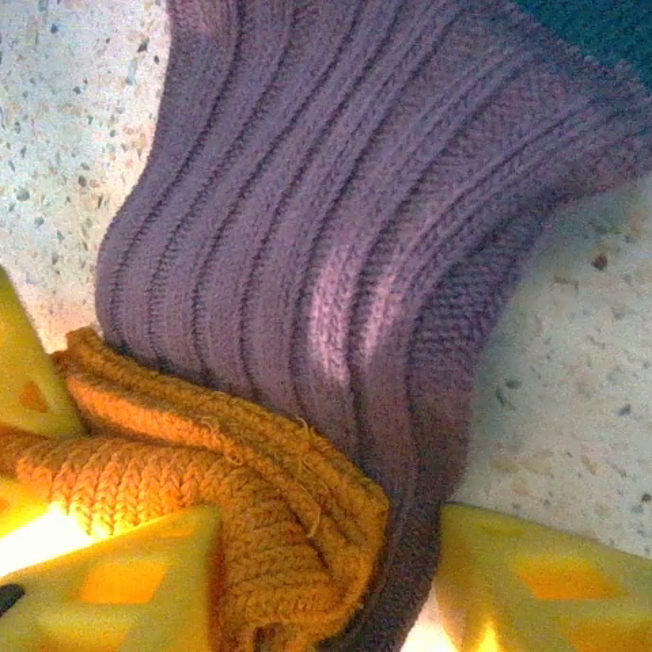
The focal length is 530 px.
Estimate the gripper-frame move that brings the fingertips to the orange cuff near (275, 503).

left 1.0 cm, up 1.1 cm, back 0.6 cm

